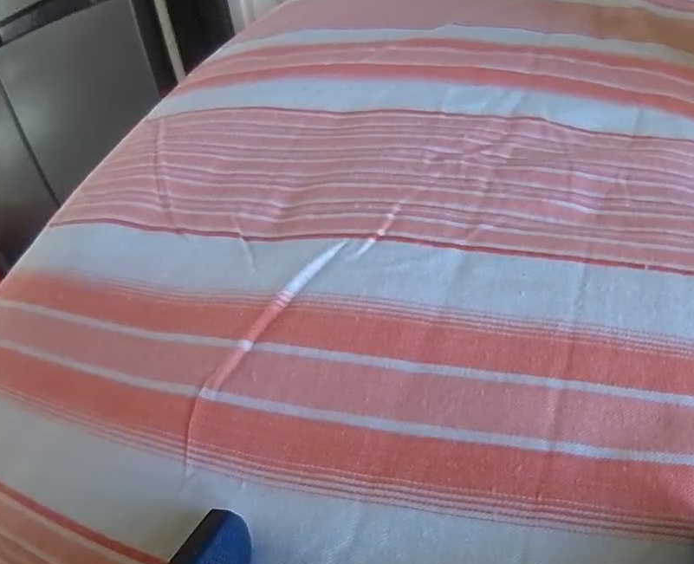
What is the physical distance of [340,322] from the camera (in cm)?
14.7

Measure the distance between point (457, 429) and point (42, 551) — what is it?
11.6cm

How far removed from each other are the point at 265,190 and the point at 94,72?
781 millimetres

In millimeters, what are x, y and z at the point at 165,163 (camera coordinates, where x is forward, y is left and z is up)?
(235, 86, 56)

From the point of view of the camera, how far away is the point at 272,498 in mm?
114

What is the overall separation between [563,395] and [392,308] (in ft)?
0.171

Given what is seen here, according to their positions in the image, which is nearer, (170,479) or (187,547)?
(187,547)

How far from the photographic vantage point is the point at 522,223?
6.35 inches

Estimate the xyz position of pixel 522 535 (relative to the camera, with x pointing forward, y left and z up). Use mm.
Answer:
(96, -35, -52)

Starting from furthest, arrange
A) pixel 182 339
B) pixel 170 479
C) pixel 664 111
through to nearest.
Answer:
pixel 664 111
pixel 182 339
pixel 170 479

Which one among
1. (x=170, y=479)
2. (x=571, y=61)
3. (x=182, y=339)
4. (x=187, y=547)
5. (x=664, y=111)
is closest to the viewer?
(x=187, y=547)

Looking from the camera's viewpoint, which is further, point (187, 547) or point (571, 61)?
point (571, 61)

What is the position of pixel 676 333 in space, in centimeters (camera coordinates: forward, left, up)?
(12.2, -8.6, -1.2)

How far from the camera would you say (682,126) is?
0.629 ft

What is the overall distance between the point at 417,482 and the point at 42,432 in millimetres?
116

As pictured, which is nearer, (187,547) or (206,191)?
(187,547)

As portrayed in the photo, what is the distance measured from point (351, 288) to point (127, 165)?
6.08 inches

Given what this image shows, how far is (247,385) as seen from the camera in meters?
0.138

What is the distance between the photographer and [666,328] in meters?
0.124

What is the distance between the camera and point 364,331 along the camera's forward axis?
0.143 meters

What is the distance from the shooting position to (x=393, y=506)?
4.22 inches

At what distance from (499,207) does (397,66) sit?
12.7 centimetres

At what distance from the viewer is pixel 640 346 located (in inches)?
4.81
